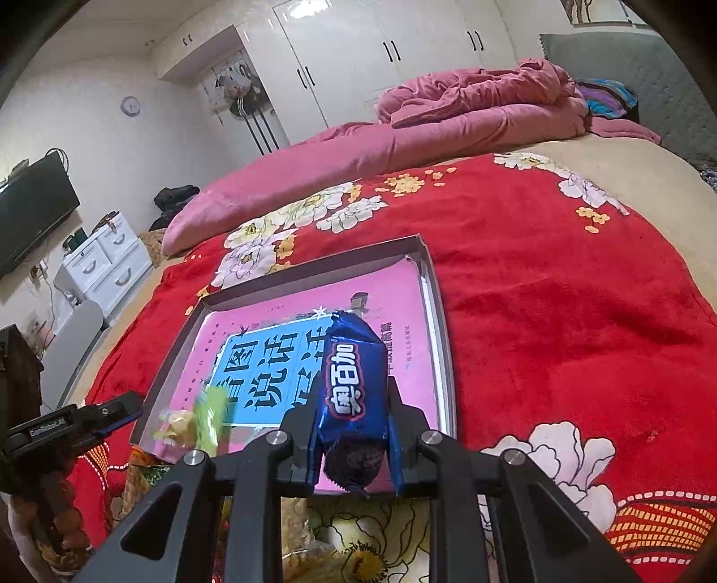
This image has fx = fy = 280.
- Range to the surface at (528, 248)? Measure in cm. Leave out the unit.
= 22
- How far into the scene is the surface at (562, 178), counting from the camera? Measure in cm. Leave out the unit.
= 28
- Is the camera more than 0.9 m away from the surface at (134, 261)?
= yes
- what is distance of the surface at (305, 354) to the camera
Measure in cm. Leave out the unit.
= 24
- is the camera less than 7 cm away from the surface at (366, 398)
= no
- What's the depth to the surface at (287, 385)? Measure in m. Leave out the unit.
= 0.22
